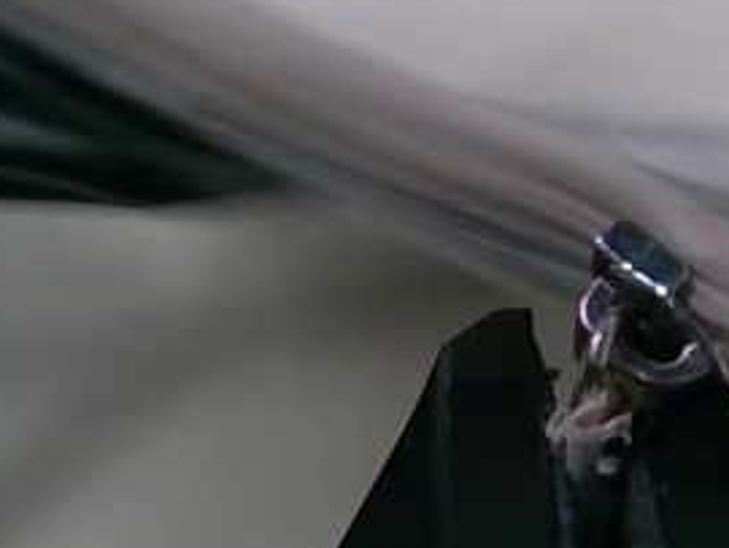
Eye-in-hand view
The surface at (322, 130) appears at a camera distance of 8.7 cm.
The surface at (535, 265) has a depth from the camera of 8.1 cm.
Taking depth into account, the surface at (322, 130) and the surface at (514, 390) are 2.7 cm apart.
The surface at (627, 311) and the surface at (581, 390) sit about 0.7 cm from each other.
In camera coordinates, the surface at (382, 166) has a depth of 8.7 cm.
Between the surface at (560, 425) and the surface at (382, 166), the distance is 2.6 cm.
